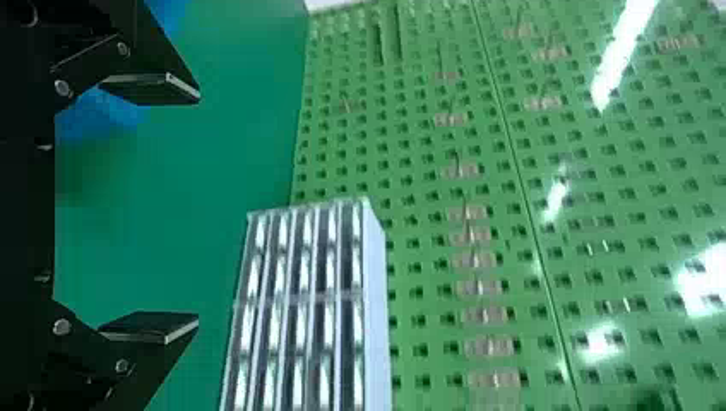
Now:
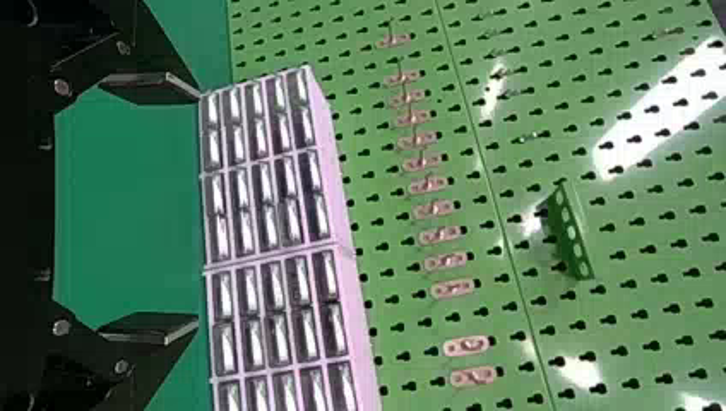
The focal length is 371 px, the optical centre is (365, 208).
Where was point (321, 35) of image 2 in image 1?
[385, 158]
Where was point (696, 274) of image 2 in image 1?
out of view
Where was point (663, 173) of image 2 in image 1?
out of view
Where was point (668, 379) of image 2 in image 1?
out of view
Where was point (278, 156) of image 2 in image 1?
[319, 297]
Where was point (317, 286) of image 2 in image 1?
out of view
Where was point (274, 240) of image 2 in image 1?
[299, 404]
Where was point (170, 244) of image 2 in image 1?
[180, 394]
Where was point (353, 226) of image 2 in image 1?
[394, 382]
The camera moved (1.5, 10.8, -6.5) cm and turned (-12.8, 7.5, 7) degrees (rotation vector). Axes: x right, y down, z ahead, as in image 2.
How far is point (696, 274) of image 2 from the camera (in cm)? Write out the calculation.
Same point in image 1: out of view, so can't triangulate
Estimated depth ≈ 61.4 cm
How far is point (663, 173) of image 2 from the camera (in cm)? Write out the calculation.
Same point in image 1: out of view, so can't triangulate
Estimated depth ≈ 65.3 cm
